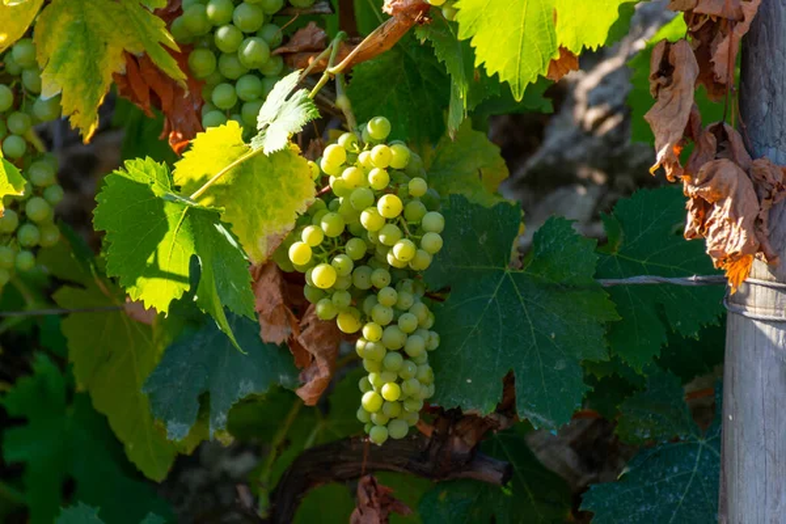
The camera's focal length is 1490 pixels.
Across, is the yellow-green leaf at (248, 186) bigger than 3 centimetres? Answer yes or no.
Yes
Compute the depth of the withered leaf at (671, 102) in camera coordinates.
82 centimetres
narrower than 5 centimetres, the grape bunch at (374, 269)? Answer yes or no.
No
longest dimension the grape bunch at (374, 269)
19 centimetres
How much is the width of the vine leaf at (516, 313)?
14 centimetres
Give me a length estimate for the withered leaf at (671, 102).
8 centimetres
